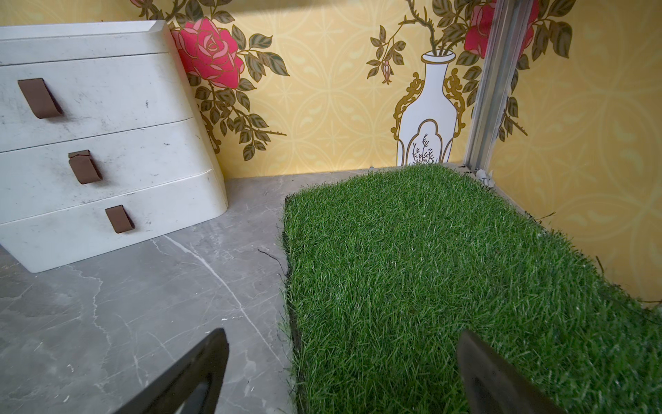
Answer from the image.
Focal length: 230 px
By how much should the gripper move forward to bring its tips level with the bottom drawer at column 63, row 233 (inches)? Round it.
8 in

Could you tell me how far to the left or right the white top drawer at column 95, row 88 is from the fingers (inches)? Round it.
Left by 12 in

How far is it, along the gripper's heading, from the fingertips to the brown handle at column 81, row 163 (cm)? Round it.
23 cm

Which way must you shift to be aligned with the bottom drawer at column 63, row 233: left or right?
Left

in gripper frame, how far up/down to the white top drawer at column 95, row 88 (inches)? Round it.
Up by 3 in

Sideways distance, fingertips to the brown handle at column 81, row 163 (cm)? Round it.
Left by 33 cm

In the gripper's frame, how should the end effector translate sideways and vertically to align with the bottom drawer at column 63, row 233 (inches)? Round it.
Left by 15 in, down by 3 in

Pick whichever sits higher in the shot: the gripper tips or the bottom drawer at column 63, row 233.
The bottom drawer at column 63, row 233

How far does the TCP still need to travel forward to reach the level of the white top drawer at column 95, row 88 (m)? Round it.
0.25 m

